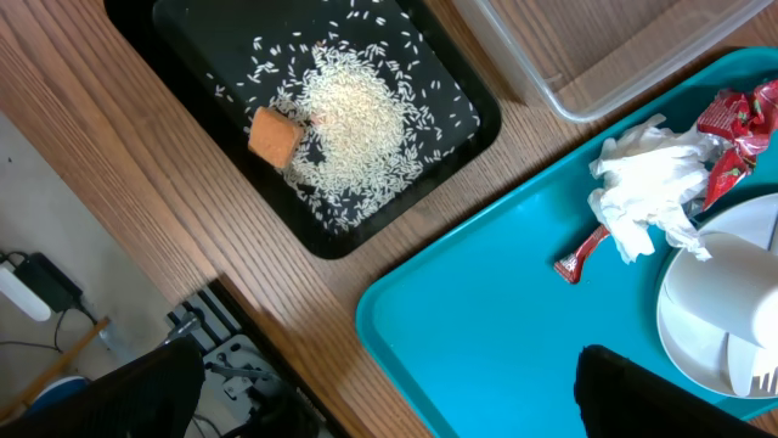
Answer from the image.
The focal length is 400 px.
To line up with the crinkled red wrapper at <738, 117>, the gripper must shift right.
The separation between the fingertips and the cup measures 31.5 centimeters.
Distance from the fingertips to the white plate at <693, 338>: 38.6 centimeters.
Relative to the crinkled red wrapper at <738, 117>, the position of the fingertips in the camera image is lower.
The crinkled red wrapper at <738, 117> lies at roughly 26.6 centimeters from the camera.
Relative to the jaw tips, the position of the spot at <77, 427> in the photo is lower.
